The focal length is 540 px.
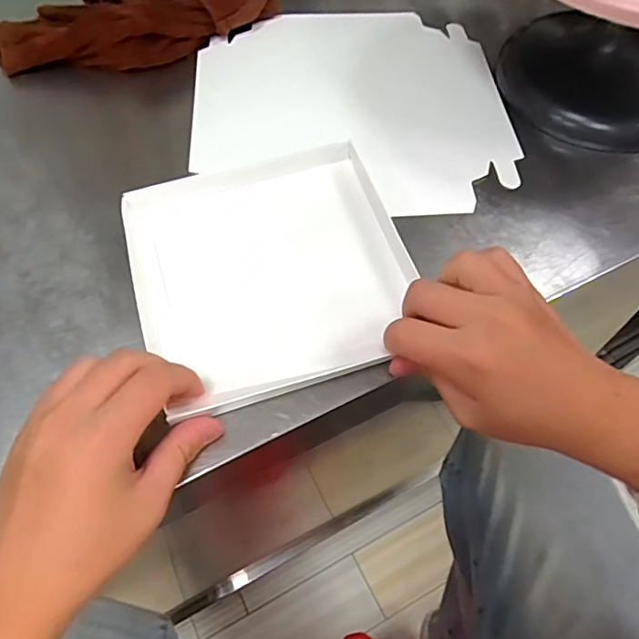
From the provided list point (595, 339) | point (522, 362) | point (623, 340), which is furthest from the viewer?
point (595, 339)

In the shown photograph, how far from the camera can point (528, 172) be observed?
0.43 m

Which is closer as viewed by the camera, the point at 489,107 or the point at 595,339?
the point at 489,107

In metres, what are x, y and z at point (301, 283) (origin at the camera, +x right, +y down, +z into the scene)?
(-0.013, -0.025, 0.382)

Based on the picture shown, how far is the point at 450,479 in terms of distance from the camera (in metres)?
0.58

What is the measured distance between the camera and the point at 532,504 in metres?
0.48

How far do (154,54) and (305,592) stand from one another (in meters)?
0.94

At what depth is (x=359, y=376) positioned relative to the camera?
0.34m

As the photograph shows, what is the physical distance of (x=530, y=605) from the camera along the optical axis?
46.0 centimetres

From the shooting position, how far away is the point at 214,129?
456 millimetres

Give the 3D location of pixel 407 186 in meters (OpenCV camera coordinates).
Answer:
(0.069, -0.105, 0.420)

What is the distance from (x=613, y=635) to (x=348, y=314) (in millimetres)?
329

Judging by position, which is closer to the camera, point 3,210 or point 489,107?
point 3,210

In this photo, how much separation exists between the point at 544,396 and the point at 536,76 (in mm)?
320

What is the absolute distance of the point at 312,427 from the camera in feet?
3.60

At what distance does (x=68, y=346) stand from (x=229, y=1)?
0.35 m

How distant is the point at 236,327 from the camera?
1.192ft

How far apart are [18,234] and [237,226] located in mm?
159

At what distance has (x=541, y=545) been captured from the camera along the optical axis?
0.47m

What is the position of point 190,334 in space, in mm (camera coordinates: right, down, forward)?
(-85, 10, 355)

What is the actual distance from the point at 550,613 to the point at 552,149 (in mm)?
380

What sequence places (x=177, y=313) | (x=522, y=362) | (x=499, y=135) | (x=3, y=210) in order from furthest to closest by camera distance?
1. (x=499, y=135)
2. (x=3, y=210)
3. (x=177, y=313)
4. (x=522, y=362)

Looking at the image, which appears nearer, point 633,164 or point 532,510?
point 633,164
